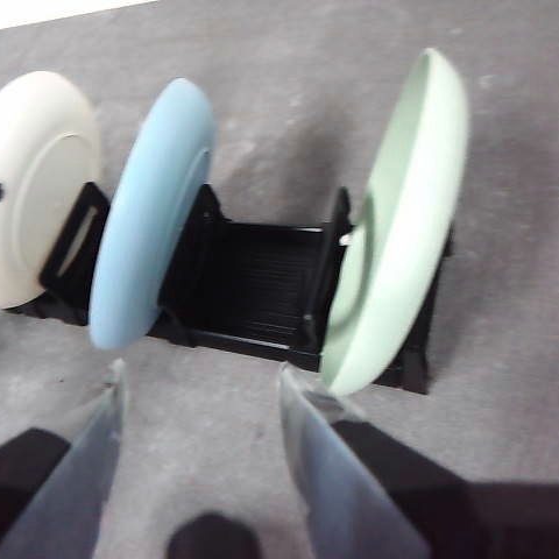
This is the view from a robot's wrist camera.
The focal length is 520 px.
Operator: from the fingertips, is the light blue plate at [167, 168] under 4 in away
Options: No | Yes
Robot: No
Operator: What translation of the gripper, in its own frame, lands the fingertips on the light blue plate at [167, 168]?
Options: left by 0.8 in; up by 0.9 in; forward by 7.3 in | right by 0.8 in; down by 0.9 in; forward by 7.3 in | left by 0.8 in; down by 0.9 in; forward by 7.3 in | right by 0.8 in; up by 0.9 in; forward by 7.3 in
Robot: left by 0.8 in; up by 0.9 in; forward by 7.3 in
